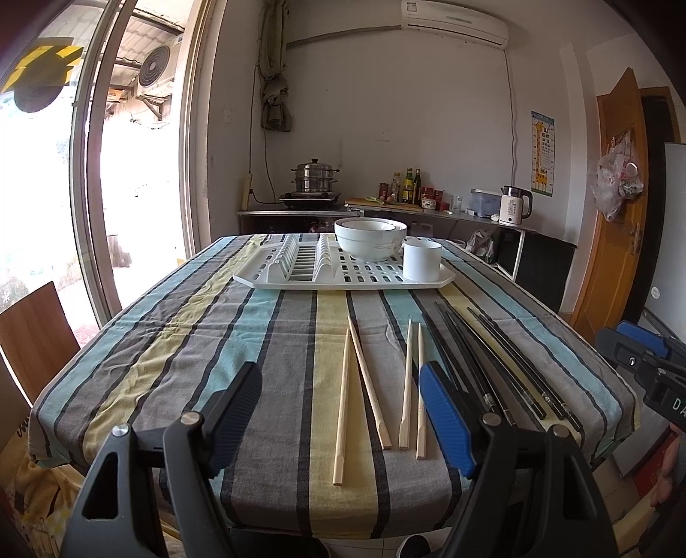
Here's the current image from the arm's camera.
The white cup is roughly 0.064 metres across.
